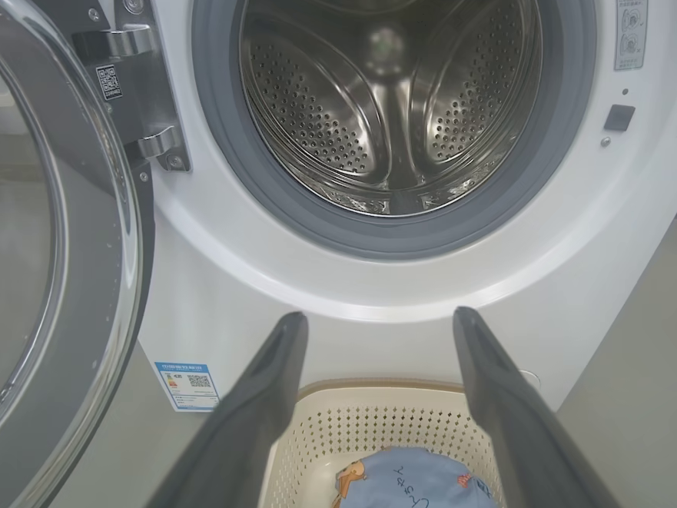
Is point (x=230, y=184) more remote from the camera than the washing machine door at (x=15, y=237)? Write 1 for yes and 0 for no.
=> 1
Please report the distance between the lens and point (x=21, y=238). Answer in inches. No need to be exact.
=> Roughly 9 inches from the viewpoint.
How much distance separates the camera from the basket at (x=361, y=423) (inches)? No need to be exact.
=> 20 inches from the camera.
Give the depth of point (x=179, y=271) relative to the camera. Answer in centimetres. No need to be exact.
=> I'd say 42 centimetres.
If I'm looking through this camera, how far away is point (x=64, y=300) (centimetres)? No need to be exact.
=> About 24 centimetres from the camera.
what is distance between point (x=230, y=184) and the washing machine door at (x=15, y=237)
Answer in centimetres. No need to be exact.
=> That's roughly 18 centimetres.
